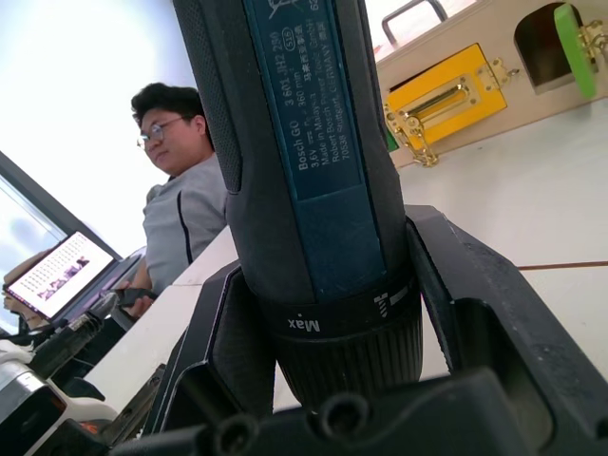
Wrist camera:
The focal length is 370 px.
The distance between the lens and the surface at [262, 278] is 71 mm.
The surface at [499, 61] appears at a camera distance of 337 mm.
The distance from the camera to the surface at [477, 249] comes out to 67 mm.
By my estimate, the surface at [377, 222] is 68 mm from the camera.
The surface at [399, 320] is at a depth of 74 mm.
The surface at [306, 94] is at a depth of 60 mm.
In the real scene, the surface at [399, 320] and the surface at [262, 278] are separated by 28 mm, point to point.
